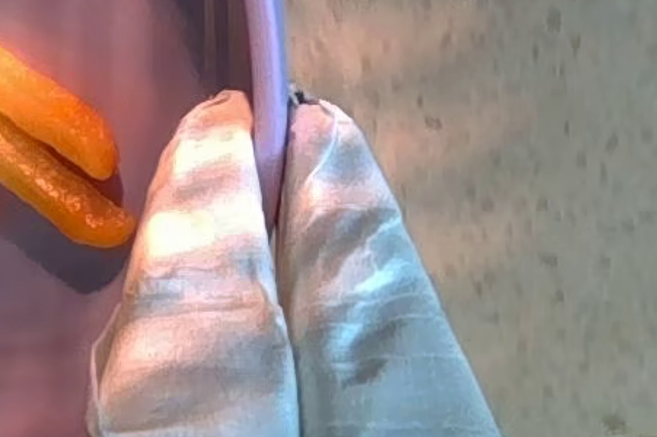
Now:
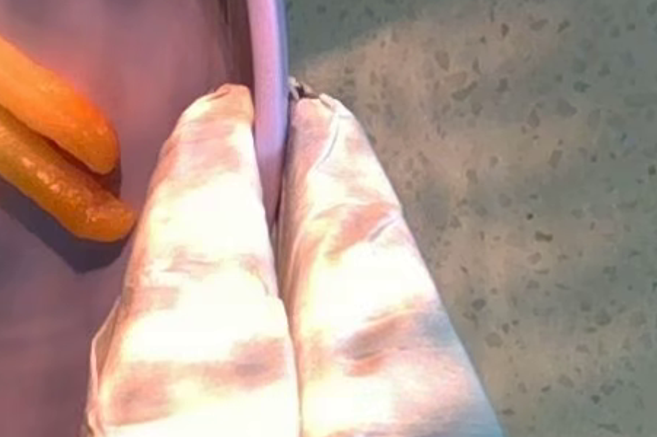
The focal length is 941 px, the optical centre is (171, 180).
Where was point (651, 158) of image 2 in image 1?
[536, 38]
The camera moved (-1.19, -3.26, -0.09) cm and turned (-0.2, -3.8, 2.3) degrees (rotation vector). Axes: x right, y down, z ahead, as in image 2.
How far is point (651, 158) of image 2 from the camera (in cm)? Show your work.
In image 1: (536, 38)
Lens distortion: small
With the camera's turn undone = (536, 38) rotated by (0.2, 3.8, -2.3) degrees = (604, 14)
Disparity in y = 14 - 158 = -144 px
Pixels from centre = 14 - 180 = -166 px
Depth = (focal length * move down - pixels from centre * move ahead) / disparity = (941 * (-3.26) - (-166) * (-0.09)) / (-144) = (-3067.66 - 14.94) / (-144) = -3082.6 / (-144) = 21.4 cm
